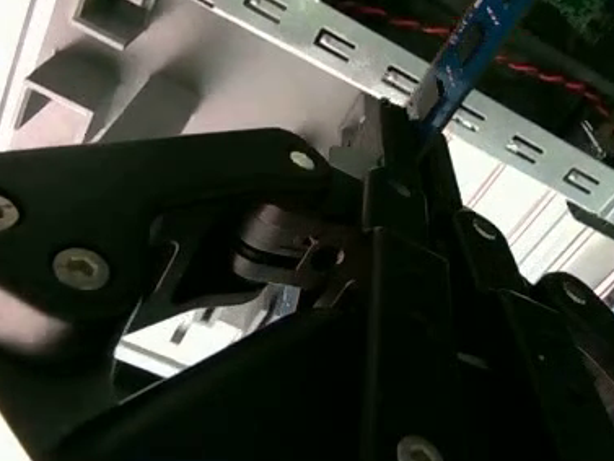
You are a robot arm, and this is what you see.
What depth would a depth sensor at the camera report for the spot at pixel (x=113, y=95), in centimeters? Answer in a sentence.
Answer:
The depth is 37.1 cm.
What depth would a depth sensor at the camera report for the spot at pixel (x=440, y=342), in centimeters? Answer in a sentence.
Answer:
The depth is 8.4 cm.
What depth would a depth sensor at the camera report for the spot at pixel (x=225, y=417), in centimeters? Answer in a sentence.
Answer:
The depth is 7.0 cm.
